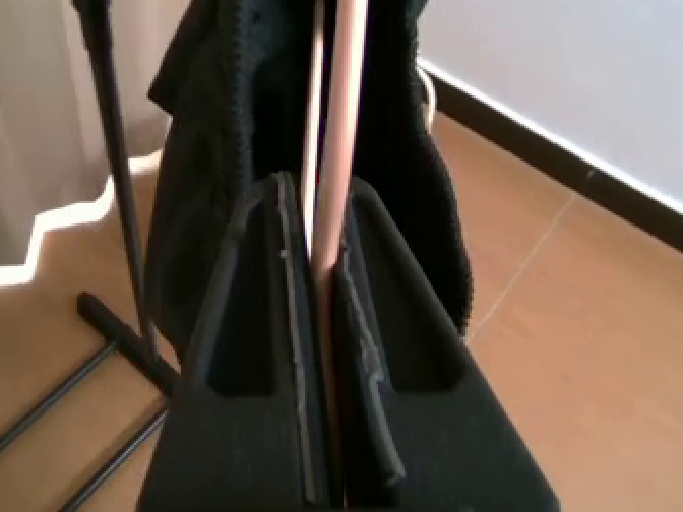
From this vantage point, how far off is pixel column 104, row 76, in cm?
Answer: About 60.3 cm from the camera.
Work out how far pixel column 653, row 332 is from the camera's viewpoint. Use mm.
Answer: It's 1405 mm away.
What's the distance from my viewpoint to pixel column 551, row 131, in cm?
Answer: 146.3 cm.
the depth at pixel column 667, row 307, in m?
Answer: About 1.444 m.
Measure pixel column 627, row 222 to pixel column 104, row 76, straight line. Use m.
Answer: Somewhere around 1.280 m.
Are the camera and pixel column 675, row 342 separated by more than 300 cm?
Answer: No.
